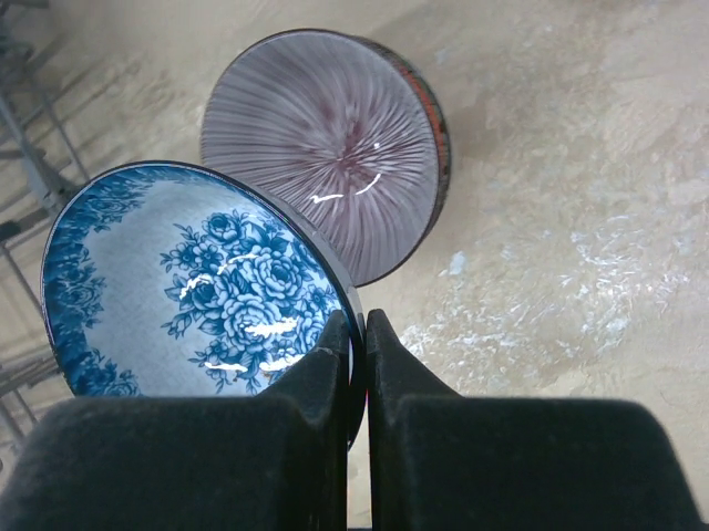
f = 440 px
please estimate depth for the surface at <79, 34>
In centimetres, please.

About 31.0 cm.

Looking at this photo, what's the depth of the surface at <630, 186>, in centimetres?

About 22.6 cm.

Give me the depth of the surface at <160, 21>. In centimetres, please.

About 28.5 cm.

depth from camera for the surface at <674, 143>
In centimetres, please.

About 21.3 cm.

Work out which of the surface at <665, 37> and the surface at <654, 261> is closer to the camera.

The surface at <665, 37>.

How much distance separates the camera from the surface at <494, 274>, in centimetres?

About 26.5 cm.

